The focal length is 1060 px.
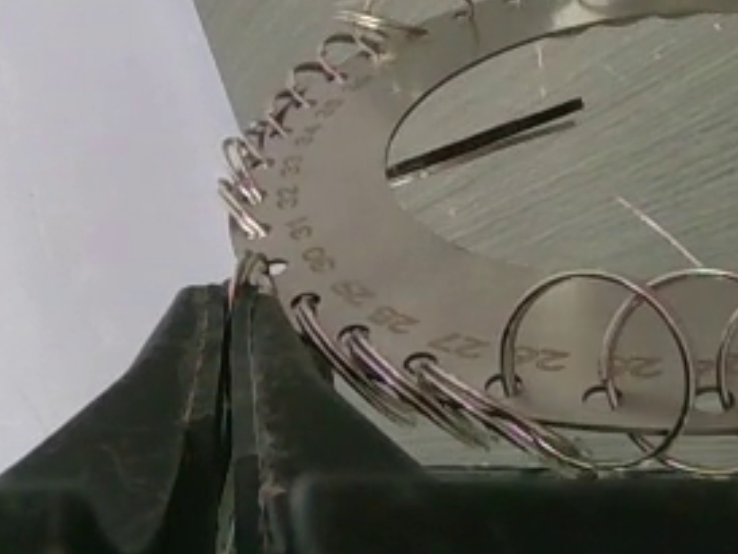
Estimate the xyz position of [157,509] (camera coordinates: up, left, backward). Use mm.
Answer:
(-16, 15, -75)

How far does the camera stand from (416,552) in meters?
0.039

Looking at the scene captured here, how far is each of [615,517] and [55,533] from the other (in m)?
0.021

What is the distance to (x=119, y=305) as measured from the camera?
0.847 meters

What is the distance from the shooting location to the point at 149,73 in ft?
2.949

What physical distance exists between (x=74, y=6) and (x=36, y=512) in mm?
907

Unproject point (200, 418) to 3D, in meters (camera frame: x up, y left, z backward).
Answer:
(-0.013, 0.016, -0.100)

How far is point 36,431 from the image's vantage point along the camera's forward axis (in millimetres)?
817

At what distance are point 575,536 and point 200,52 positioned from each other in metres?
0.923

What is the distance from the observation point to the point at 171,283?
2.881ft

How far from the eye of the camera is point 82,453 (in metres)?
0.088

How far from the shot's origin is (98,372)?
84.3 cm

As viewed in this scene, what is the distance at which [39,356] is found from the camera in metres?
0.826

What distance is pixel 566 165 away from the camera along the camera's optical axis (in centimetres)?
50.7

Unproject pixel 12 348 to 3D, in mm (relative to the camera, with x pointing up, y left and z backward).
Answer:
(-57, 282, -818)
